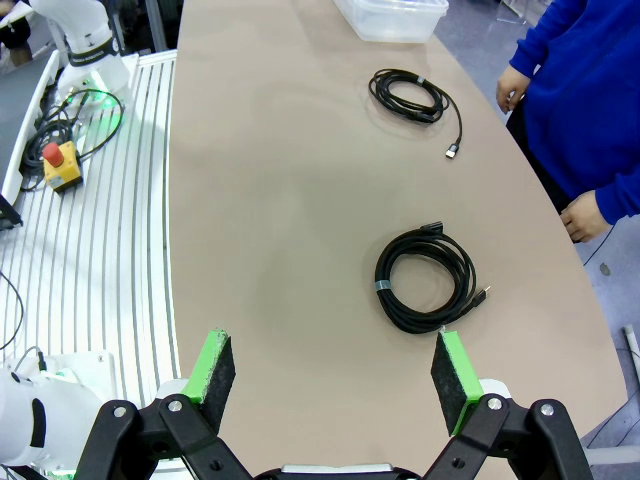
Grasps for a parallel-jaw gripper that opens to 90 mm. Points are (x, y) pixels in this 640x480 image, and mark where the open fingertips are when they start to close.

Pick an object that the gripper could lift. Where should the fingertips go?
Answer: [[393, 227], [422, 269]]

